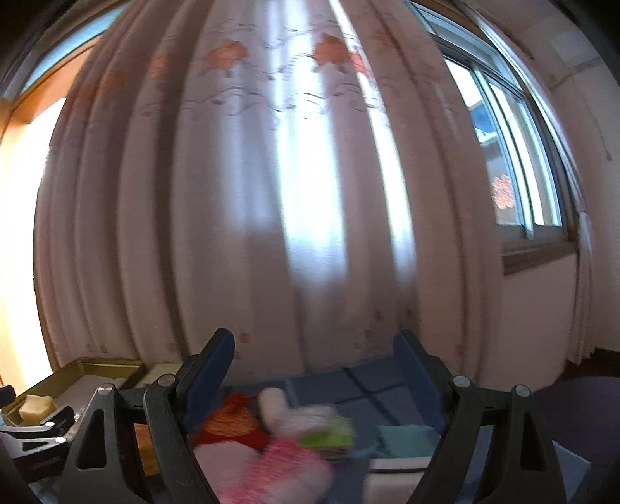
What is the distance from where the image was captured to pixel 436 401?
62mm

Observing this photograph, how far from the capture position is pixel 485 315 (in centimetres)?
35.9

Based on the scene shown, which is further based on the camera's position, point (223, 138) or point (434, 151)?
point (223, 138)

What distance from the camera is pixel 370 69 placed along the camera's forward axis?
0.32m

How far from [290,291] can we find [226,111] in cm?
32.9

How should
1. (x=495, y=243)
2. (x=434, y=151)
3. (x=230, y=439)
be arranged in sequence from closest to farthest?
(x=230, y=439)
(x=434, y=151)
(x=495, y=243)

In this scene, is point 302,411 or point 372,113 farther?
point 372,113

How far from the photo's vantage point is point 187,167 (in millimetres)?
327

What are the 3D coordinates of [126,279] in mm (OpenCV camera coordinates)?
(-308, 20, 308)

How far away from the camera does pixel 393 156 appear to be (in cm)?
38.8

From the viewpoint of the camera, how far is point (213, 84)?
31.7cm

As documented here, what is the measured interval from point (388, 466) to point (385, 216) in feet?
1.20

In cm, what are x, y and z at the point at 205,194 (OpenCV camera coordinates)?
(-16.7, -11.4, 33.6)

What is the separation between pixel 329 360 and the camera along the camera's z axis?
0.41m

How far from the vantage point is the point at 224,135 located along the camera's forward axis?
0.33 metres

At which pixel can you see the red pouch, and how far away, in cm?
(232, 422), 21.1 cm

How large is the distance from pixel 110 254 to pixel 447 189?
562 mm

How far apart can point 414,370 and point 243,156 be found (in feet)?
1.20
